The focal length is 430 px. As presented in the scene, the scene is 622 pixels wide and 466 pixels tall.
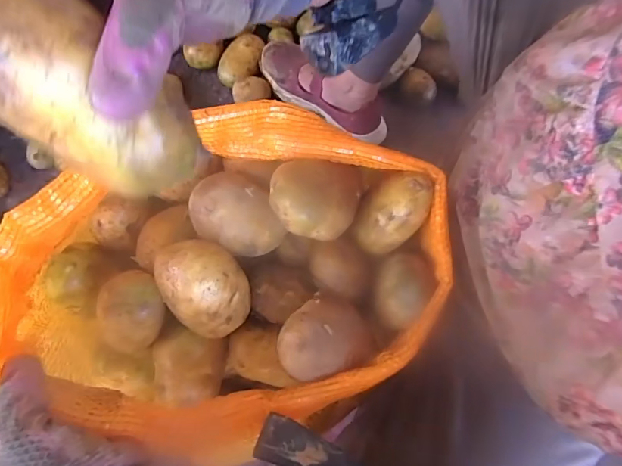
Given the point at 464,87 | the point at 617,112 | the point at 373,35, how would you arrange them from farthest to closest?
the point at 464,87
the point at 373,35
the point at 617,112

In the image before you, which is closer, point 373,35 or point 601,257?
point 601,257

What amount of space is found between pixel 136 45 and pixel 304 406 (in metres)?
0.241

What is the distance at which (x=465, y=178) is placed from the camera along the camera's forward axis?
1.151 feet

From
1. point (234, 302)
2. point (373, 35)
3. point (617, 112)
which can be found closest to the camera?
point (617, 112)

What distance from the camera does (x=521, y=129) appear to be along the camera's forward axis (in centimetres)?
26.5

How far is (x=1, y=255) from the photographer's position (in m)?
0.286

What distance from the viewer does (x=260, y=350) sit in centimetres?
34.6

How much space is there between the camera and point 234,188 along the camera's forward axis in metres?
0.332

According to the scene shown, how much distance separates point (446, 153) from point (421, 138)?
55 millimetres

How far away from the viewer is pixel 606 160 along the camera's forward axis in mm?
217

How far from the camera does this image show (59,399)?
259 millimetres

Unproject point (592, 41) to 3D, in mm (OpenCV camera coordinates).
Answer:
(146, -100, 223)

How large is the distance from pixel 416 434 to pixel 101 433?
8.83 inches

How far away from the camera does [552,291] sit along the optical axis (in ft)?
0.815

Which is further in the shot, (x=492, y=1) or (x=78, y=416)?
(x=492, y=1)

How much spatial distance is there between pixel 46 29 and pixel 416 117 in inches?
27.28

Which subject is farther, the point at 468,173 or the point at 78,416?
the point at 468,173

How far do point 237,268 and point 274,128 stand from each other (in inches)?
4.40

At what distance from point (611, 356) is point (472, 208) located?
0.155 metres

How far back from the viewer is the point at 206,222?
328 mm

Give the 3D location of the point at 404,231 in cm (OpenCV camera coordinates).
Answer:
(7.3, -0.1, 33.5)

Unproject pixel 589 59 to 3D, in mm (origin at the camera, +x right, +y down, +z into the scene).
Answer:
(145, -90, 222)
